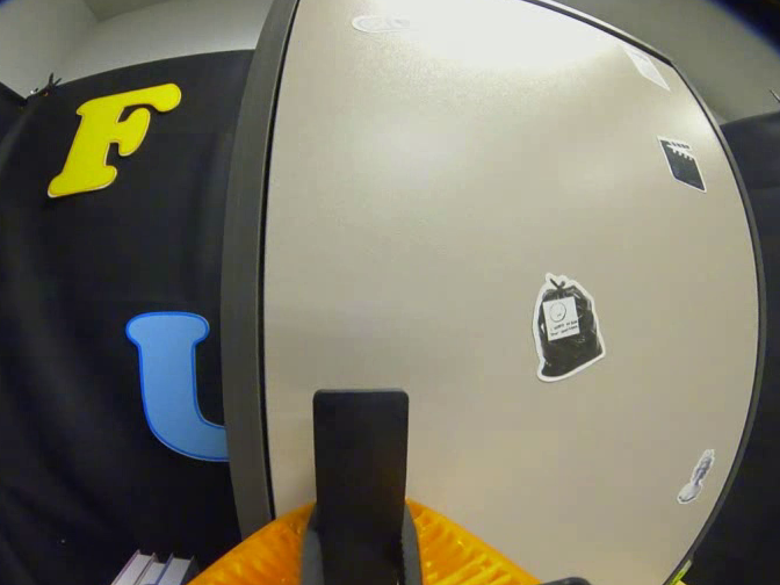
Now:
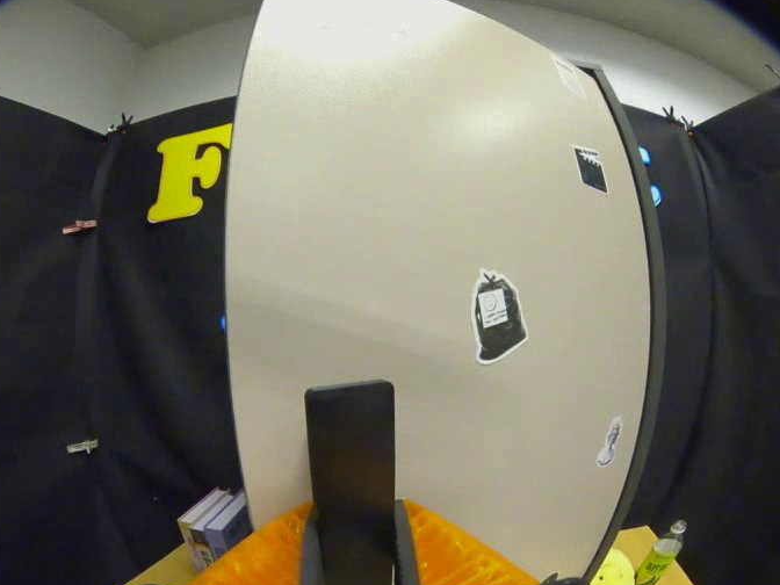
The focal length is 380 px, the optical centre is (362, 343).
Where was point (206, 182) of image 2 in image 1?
[125, 149]
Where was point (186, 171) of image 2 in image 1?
[104, 135]
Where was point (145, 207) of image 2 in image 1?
[48, 178]
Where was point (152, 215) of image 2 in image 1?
[54, 188]
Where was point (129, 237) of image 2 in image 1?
[24, 215]
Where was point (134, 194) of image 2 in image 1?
[38, 162]
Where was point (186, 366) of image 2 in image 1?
[80, 381]
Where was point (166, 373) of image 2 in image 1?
[56, 390]
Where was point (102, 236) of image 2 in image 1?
out of view
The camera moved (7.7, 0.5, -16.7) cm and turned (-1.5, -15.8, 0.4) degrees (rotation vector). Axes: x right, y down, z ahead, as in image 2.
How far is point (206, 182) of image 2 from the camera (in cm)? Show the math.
Match in image 1: (125, 149)
Lens distortion: too large to triangulate
Depth ≈ 82.1 cm
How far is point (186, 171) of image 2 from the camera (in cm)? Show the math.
Match in image 1: (104, 135)
Lens distortion: too large to triangulate
Depth ≈ 82.3 cm
